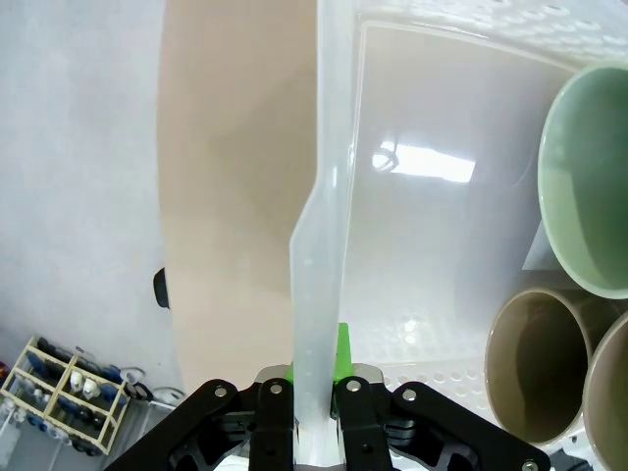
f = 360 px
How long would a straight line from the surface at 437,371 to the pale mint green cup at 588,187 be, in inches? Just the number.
6.1
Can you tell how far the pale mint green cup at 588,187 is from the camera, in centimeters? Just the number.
14.9
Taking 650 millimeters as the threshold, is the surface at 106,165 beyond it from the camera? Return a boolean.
true
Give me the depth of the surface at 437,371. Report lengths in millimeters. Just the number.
228
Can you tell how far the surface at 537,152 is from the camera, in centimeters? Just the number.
15.9
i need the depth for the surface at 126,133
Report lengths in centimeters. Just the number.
112.7
